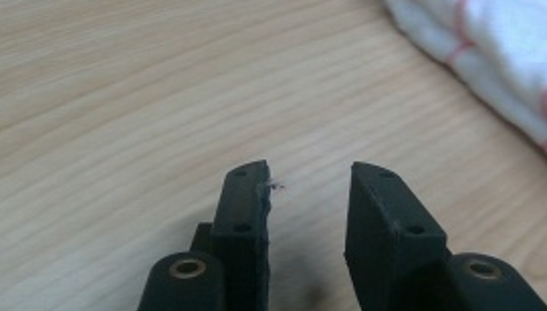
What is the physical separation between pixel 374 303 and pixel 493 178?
0.083m

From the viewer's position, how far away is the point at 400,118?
15.4 centimetres

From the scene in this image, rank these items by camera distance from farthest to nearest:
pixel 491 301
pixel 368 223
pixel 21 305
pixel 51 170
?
pixel 51 170 → pixel 21 305 → pixel 368 223 → pixel 491 301

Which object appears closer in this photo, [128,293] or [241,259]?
[241,259]

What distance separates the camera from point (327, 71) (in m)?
0.165

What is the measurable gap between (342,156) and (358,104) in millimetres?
24

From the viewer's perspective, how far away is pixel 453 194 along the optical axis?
13.7 centimetres

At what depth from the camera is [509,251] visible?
0.127 m

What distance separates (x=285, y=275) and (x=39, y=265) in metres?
0.065

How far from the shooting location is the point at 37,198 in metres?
0.124

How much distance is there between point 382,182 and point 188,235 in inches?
2.29

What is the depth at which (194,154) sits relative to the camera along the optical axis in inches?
5.43

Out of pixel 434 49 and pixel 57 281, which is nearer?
pixel 57 281

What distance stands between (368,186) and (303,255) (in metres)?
0.041

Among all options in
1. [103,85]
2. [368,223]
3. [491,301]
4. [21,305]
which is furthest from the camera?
[103,85]

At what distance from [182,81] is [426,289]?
112 mm

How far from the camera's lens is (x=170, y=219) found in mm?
124

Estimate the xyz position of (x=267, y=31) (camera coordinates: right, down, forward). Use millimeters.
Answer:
(-2, -48, 175)

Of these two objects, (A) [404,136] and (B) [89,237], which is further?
(A) [404,136]

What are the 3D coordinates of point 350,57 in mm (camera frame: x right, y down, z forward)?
(29, -37, 170)

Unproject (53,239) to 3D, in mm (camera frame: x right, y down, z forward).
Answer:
(-60, 23, 118)

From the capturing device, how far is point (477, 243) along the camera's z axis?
0.127 metres

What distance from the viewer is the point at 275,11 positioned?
183mm
